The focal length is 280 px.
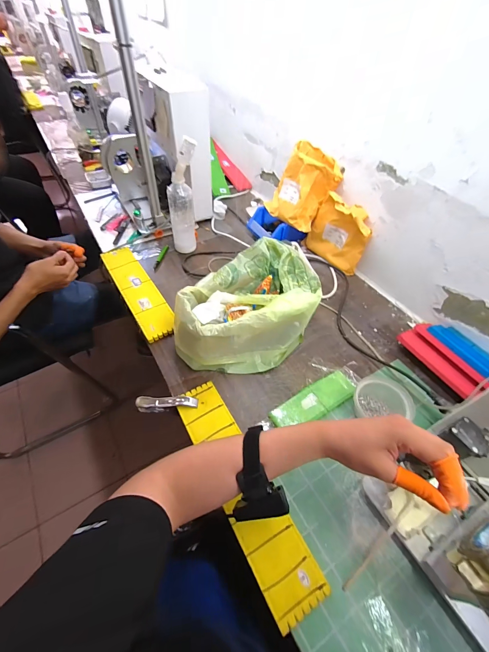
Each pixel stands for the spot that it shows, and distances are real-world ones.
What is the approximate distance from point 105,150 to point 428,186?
842 mm

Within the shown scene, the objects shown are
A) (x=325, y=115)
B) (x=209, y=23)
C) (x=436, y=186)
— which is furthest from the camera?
(x=209, y=23)

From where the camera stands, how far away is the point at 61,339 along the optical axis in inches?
32.12

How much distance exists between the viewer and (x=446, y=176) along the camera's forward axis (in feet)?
1.76

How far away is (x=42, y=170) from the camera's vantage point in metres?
1.65

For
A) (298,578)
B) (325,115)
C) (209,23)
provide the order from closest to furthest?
(298,578), (325,115), (209,23)

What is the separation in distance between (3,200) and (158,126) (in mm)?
1121

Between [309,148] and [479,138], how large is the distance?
15.53 inches

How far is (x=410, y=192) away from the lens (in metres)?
0.60

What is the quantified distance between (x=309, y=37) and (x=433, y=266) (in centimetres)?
60.4

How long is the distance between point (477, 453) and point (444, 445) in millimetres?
136

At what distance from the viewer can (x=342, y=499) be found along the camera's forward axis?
1.446 ft

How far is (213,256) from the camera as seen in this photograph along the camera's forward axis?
0.81 metres

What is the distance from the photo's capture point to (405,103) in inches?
21.65

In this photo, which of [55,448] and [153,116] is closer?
[153,116]

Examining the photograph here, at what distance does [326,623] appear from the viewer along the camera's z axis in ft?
1.16

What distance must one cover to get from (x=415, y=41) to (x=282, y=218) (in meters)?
0.40

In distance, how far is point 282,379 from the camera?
0.57 meters

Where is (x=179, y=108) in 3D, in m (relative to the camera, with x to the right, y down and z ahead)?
(-0.155, -0.513, 0.658)

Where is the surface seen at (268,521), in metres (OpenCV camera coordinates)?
(0.035, 0.286, 0.406)

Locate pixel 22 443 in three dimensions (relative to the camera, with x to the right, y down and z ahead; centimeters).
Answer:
(-87.5, 46.3, 106.8)

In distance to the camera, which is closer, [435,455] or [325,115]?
[435,455]

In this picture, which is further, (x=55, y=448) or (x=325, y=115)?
(x=55, y=448)
